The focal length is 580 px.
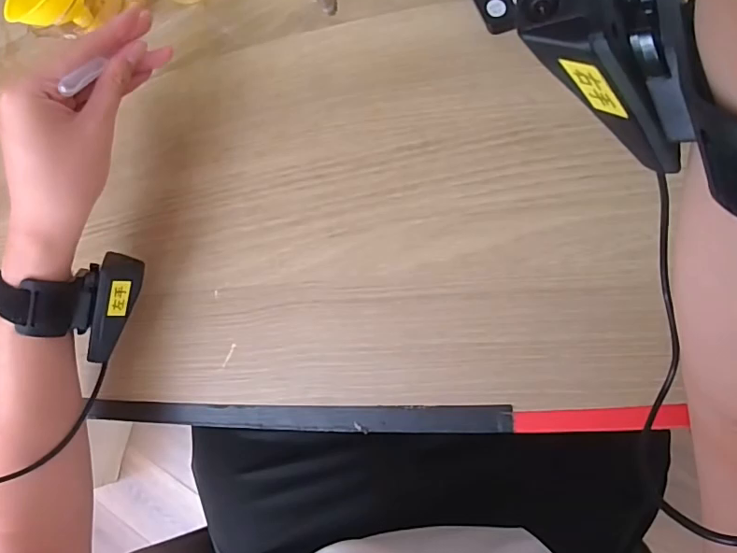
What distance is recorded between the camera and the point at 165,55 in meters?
0.337

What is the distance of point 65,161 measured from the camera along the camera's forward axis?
0.926ft

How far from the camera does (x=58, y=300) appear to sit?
0.306 meters

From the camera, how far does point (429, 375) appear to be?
1.053 feet

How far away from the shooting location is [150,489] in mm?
1266

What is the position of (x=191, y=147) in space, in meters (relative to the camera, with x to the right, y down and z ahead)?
(-0.117, -0.090, 0.376)

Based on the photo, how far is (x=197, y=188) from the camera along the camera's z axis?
1.220 ft

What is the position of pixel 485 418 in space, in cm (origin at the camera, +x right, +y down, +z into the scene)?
(6.7, 7.6, 31.1)

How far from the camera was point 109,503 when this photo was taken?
1.236 meters

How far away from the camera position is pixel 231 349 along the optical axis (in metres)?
0.359

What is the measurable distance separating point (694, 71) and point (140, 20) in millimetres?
316

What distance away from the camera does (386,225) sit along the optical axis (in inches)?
13.13

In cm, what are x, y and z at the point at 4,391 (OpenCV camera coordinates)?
(-21.8, 6.8, 29.4)

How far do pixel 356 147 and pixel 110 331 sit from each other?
0.193 meters
